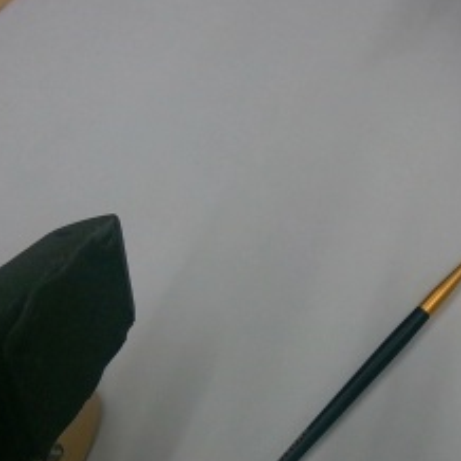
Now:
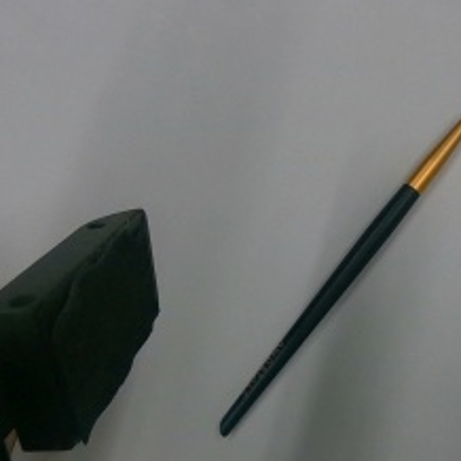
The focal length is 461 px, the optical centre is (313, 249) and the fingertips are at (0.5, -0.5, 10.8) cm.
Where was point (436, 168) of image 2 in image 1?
[443, 296]
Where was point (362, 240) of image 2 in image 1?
[382, 347]
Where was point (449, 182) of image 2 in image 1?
[455, 310]
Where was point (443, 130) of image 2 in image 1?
[448, 268]
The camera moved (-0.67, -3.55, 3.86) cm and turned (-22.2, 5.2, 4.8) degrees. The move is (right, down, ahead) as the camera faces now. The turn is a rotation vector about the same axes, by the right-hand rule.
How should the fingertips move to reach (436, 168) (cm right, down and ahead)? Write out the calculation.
In image 1: (443, 296)
Lens distortion: small
Without the rotation = (443, 296) rotated by (22.2, -5.2, -4.8) degrees = (399, 105)
Disparity in y = 105 - 168 = -63 px
Pixels from centre = 105 - 249 = -144 px
Depth = (focal length × move down - pixels from centre × move ahead) / disparity = (461 × (-3.55) - (-144) × 3.86) / (-63) = (-1636.55 - (-555.84)) / (-63) = -1080.71 / (-63) = 17.2 cm
Right of the camera = (x - centre x) × depth / focal length = (436 - 313) × 17.2 / 461 = 4.6 cm
Down from the camera = (y - centre y) × depth / focal length = (168 - 249) × 17.2 / 461 = -3.0 cm
Offset = (right, down, depth) - fingertips = (4.6, -3.0, 17.2) - (0.5, -0.5, 10.8) = (4.1, -2.5, 6.4) cm
Between the fingers? no
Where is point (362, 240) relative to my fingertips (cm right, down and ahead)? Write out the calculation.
In image 1: (382, 347)
Lens distortion: small
Without the rotation = (382, 347) rotated by (22.2, -5.2, -4.8) degrees = (339, 162)
Disparity in y = 162 - 240 = -78 px
Pixels from centre = 162 - 249 = -87 px
Depth = (focal length × move down - pixels from centre × move ahead) / disparity = (461 × (-3.55) - (-87) × 3.86) / (-78) = (-1636.55 - (-335.82)) / (-78) = -1300.73 / (-78) = 16.7 cm
Right of the camera = (x - centre x) × depth / focal length = (362 - 313) × 16.7 / 461 = 1.8 cm
Down from the camera = (y - centre y) × depth / focal length = (240 - 249) × 16.7 / 461 = -0.3 cm
Offset = (right, down, depth) - fingertips = (1.8, -0.3, 16.7) - (0.5, -0.5, 10.8) = (1.3, 0.2, 5.9) cm
Between the fingers? no
